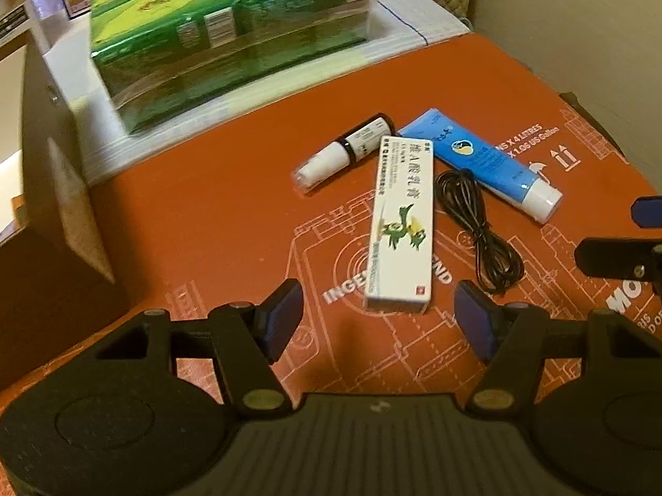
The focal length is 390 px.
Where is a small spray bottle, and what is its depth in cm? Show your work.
Location: (360, 141)
Endpoints: (295, 183), (391, 121)
Size in pixels = sqrt((391 - 295)**2 + (183 - 121)**2) = 114 px
Actual size ~ 8.9 cm
Depth = focal length * actual size / size in pixels = 390 * 8.9 / 114 = 30.4 cm
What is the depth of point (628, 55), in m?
0.69
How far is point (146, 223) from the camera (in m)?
0.27
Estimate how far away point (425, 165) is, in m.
0.28
